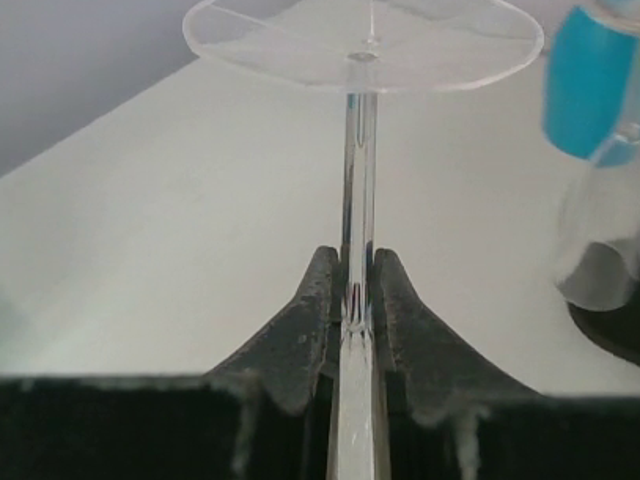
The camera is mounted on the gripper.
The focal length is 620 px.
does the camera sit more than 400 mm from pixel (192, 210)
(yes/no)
Yes.
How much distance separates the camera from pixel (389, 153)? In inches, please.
Approximately 27.1 in.
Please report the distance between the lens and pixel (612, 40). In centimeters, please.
Approximately 34.5 cm.
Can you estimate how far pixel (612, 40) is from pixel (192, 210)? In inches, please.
Approximately 18.5 in.
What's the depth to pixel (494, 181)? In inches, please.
Approximately 24.9 in.
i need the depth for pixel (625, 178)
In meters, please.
Approximately 0.312 m.
